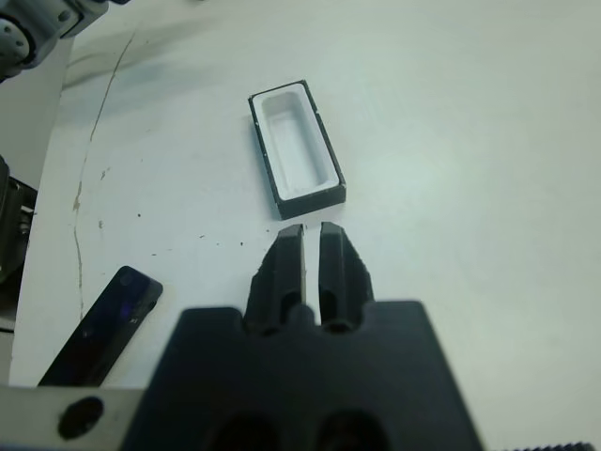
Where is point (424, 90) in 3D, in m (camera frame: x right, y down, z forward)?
(0.101, -0.133, 0.245)

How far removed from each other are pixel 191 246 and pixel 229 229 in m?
0.03

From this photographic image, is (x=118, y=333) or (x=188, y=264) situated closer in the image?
(x=118, y=333)

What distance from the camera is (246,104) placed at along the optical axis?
261 millimetres

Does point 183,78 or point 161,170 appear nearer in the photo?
point 161,170

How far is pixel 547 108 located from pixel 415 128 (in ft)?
0.36

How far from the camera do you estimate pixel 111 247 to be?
21.3 centimetres

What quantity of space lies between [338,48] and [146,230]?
9.78 inches

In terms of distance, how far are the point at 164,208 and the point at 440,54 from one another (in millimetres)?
284

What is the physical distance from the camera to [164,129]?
0.26m

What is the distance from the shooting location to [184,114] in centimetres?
26.4

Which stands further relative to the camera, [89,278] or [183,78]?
[183,78]

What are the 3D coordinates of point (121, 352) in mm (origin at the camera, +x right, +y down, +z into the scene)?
(-124, 73, 182)

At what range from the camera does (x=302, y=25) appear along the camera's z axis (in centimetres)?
29.6

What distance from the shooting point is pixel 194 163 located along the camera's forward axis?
0.786 feet

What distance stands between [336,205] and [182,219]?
12.1 cm

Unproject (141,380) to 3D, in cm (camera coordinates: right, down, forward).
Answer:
(-10.7, 8.8, 17.5)

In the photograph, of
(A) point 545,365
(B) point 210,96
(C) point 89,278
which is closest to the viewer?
(A) point 545,365

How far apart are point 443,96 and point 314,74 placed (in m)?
0.12

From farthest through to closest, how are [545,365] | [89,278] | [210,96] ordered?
1. [210,96]
2. [89,278]
3. [545,365]

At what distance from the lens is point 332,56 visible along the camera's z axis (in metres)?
0.27

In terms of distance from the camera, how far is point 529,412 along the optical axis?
0.15 metres

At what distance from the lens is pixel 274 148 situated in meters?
0.22
